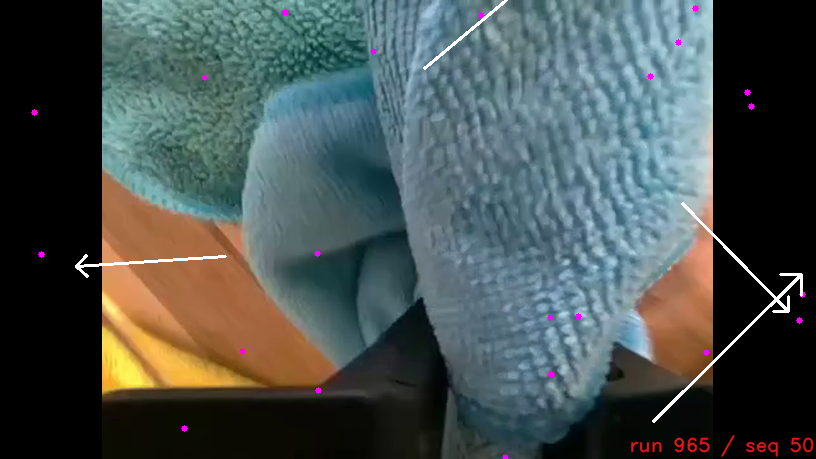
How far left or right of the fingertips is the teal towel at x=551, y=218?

Right: 0.5cm.

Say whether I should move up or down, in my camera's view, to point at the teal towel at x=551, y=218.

Up.

